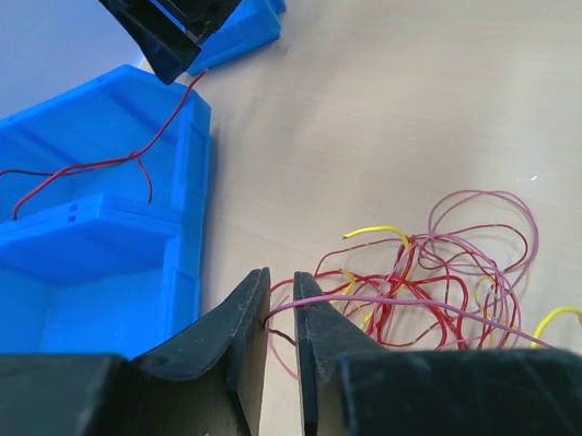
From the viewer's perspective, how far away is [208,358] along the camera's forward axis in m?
0.073

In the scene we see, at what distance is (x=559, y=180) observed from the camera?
305 millimetres

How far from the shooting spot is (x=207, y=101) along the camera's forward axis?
51.5cm

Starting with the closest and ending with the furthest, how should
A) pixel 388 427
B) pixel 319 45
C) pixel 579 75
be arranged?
1. pixel 388 427
2. pixel 579 75
3. pixel 319 45

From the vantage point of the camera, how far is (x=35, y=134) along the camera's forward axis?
0.481m

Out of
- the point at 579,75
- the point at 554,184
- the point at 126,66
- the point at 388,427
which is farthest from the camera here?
the point at 126,66

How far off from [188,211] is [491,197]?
0.838 ft

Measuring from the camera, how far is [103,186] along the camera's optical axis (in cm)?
53.0

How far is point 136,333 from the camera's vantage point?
41.7cm

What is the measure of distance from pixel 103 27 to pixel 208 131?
25.2 centimetres

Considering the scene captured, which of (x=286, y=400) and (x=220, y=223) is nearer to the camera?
(x=286, y=400)

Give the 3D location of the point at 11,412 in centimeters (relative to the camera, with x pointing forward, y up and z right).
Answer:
(3.1, -1.4, -2.1)

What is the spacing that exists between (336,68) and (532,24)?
179 mm

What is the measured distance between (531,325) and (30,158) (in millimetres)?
527

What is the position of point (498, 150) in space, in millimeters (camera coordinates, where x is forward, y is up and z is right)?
(335, 53, 163)

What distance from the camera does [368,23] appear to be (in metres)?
0.452

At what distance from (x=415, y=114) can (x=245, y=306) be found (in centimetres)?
32.3

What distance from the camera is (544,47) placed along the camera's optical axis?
353mm

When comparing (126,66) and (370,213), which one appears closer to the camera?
(370,213)

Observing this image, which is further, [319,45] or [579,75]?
[319,45]

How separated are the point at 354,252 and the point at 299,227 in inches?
2.37

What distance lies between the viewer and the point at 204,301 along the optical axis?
40.1 centimetres

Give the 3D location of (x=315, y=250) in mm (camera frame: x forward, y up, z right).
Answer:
(370, -28, 21)
